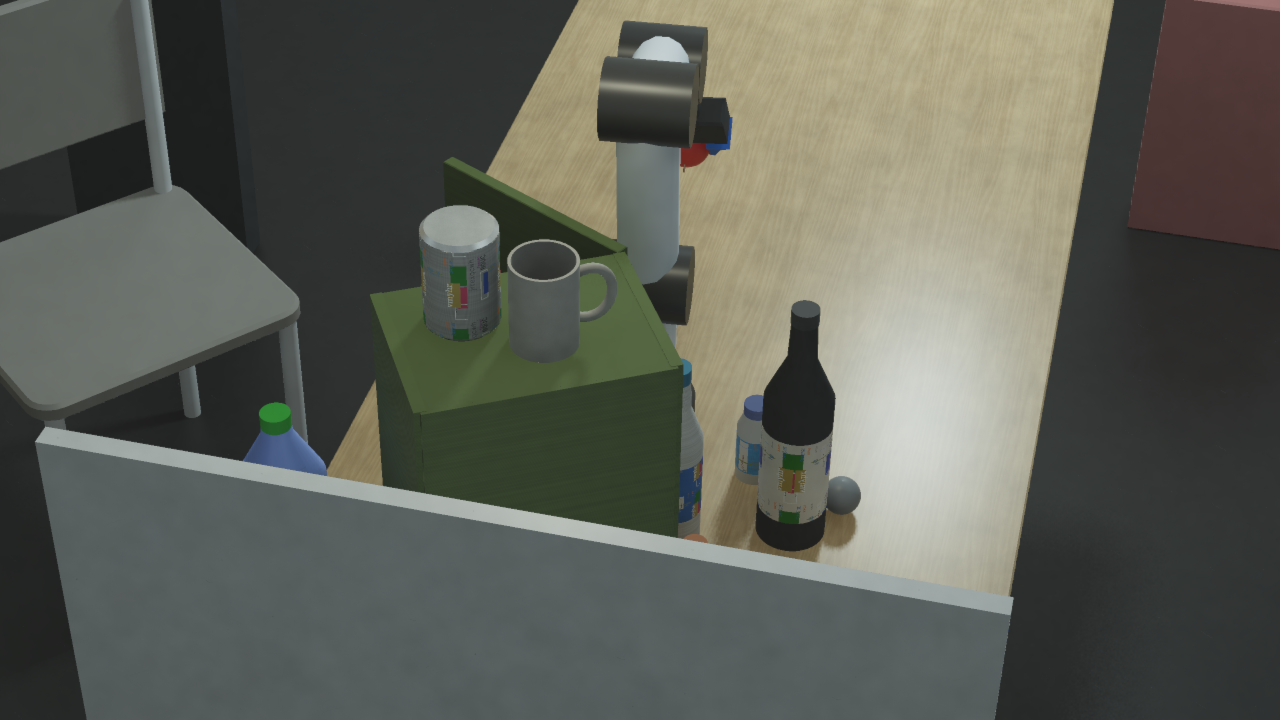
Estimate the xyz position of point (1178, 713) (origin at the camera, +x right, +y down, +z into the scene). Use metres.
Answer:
(0.800, 0.525, 3.513)

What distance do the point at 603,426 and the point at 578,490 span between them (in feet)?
0.255

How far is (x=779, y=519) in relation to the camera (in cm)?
254.5

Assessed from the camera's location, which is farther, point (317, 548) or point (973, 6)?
point (973, 6)

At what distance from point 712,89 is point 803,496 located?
3.136ft

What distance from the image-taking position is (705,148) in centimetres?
294.1

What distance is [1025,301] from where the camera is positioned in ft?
9.631

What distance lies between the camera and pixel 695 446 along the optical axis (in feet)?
8.165

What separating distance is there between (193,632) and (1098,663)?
1924mm

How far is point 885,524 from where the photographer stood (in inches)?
102.62

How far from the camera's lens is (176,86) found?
4172mm

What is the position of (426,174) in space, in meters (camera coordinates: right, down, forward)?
(-0.417, -0.362, 4.614)

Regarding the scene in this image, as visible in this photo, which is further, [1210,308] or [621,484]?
[1210,308]

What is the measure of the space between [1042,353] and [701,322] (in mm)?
414

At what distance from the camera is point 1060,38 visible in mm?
3443

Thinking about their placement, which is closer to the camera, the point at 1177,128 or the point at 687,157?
the point at 687,157

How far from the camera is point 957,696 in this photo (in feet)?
6.046
